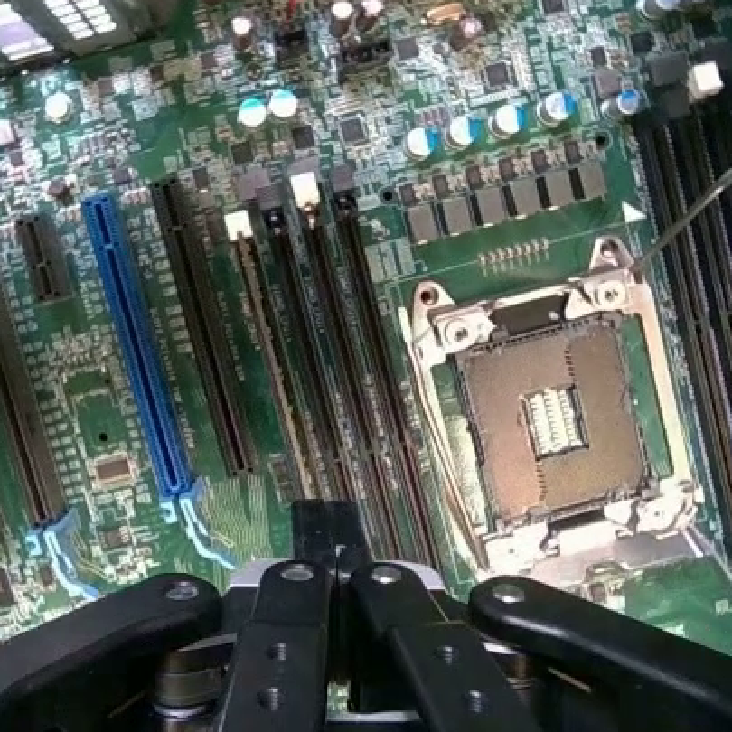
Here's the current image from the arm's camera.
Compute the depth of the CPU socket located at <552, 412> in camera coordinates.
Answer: 218 millimetres
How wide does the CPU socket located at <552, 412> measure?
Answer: 77 millimetres
